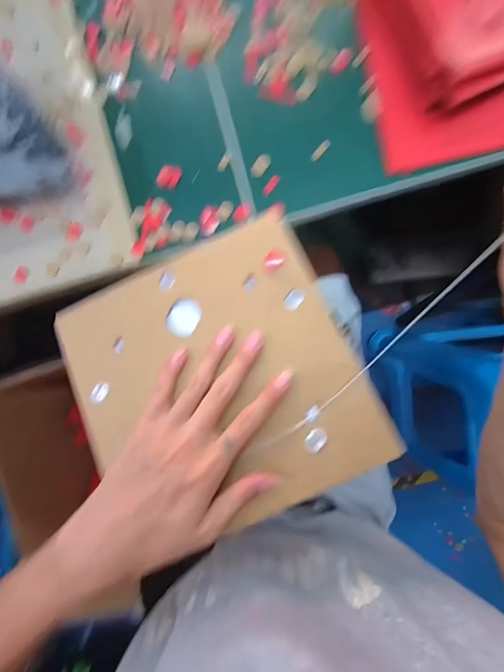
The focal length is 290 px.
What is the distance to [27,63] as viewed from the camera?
0.30 m

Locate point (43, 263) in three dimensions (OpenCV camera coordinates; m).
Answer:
(-0.216, -0.076, 0.303)

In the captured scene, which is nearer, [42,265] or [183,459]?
[183,459]

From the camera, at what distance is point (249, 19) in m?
0.28

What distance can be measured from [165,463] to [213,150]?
28.9 cm

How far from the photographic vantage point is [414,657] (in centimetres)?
17.8

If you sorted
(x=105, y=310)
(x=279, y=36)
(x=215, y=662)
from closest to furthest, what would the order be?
(x=215, y=662)
(x=105, y=310)
(x=279, y=36)

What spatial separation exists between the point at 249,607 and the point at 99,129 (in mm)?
437

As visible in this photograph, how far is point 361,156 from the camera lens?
0.32 metres

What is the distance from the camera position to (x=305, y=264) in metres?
0.24

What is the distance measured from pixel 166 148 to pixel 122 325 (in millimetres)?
187

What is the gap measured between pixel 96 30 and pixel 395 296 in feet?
3.33

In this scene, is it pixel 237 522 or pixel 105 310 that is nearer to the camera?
pixel 237 522

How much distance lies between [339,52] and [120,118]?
0.22 metres

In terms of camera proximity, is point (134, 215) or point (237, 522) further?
point (134, 215)

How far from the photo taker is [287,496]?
213 millimetres

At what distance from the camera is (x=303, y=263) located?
0.774ft

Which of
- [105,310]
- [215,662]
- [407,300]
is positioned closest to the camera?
[215,662]

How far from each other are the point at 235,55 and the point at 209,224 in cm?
16.6

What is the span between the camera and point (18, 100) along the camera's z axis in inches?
10.54

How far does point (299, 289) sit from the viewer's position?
0.24 m

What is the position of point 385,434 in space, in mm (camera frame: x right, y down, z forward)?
(99, 73, 216)

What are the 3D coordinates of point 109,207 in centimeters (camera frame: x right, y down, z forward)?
(-14.6, -13.1, 29.8)
